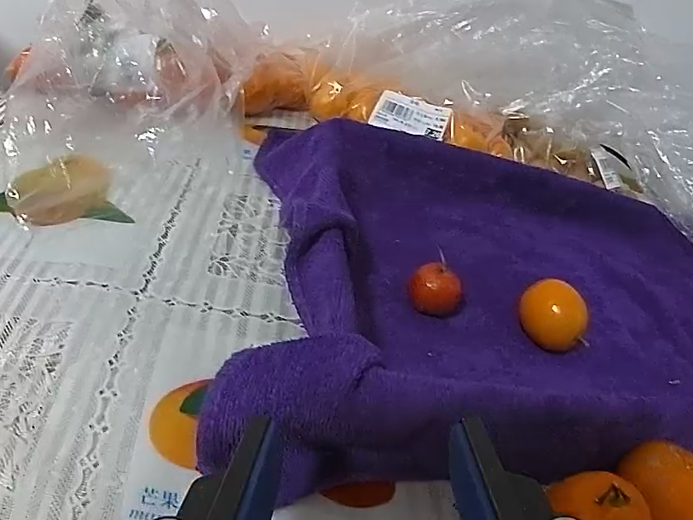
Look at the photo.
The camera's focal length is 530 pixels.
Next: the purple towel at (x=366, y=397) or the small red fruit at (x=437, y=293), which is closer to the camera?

the purple towel

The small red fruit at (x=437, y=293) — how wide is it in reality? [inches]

0.9 inches

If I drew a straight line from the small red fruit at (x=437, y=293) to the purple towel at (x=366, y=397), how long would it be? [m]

0.091 meters

